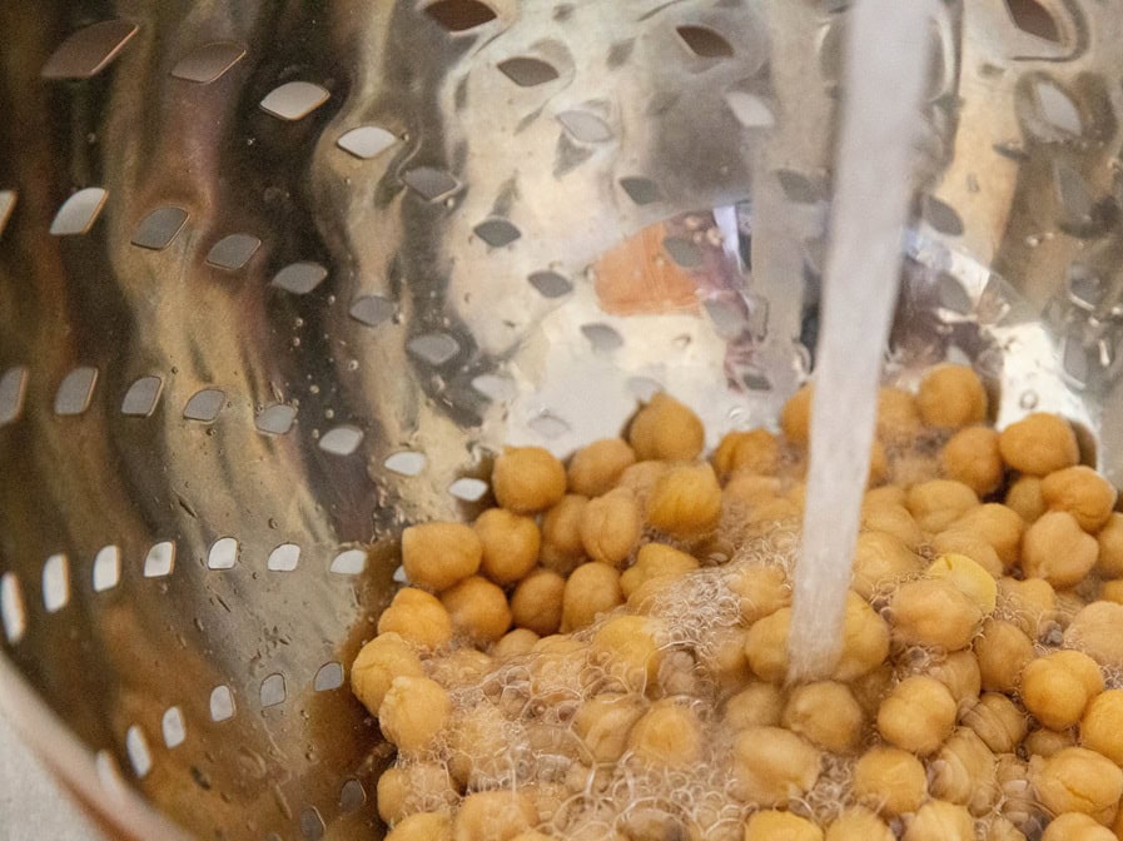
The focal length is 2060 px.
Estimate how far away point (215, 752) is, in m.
0.272
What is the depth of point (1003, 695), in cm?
29.6
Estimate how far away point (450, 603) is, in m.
0.314
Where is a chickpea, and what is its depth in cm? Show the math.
Pixel: (1079, 784)
Endpoints: (1032, 775), (1121, 792)
Apparent size = √((1121 − 1032)² + (792 − 775)²) = 91 px
True size ≈ 1.2 cm
Depth = focal length × true size ÷ apparent size = 2060 × 1.2 ÷ 91 = 27.2 cm
